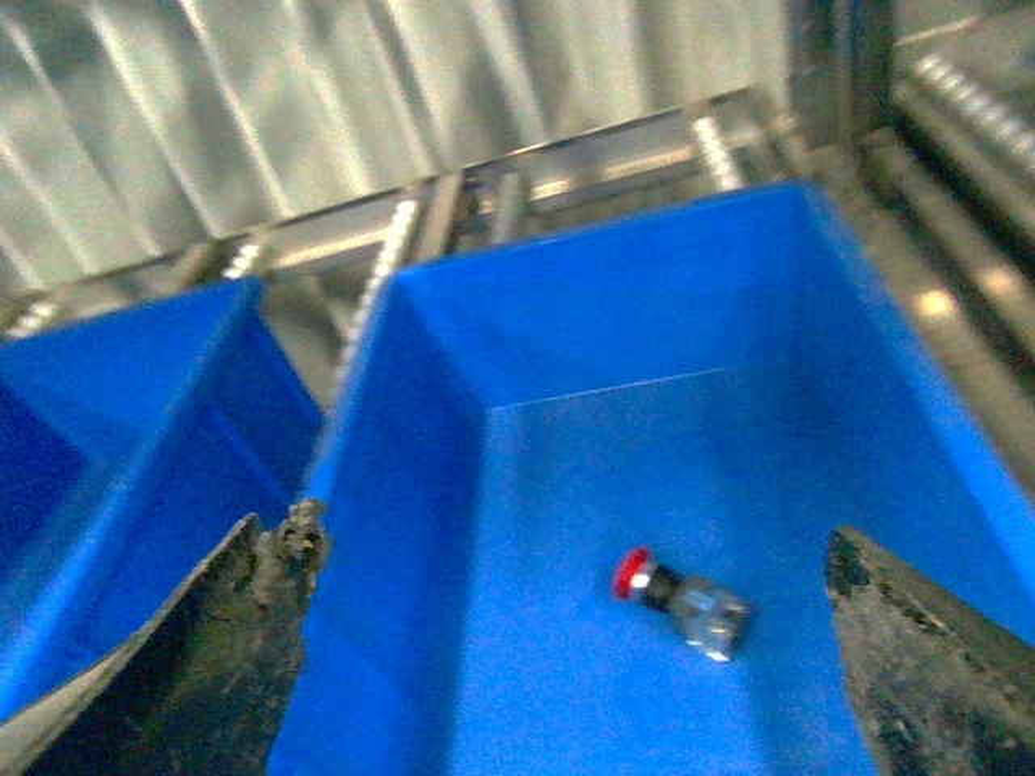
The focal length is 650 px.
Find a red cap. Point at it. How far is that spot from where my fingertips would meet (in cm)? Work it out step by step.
Where the fingertips would meet: pixel (567, 539), depth ≈ 10.0 cm
Red cap: pixel (637, 558), depth ≈ 44.4 cm
Forward = object depth - fingertip depth = 44.4 - 10.0 = 34.4 cm
Right of the fingertips ≈ 7.6 cm
Down from the fingertips ≈ 9.0 cm
Distance = sqrt(forward^2 + right^2 + down^2) = sqrt(34.4^2 + 7.6^2 + 9.0^2) = 36.4 cm
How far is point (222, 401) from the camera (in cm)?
51.4
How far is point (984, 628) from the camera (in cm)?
7.5
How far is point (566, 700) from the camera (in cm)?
41.0
